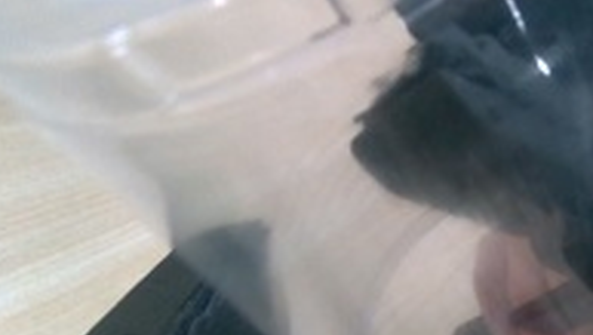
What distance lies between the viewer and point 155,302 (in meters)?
0.08

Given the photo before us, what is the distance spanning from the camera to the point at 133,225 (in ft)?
0.74

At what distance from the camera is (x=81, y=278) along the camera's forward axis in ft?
0.67

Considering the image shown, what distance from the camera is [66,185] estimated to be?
218 mm

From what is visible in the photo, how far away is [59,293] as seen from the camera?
19.7 cm

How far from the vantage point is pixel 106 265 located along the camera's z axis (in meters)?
0.21

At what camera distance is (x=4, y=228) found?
7.75 inches
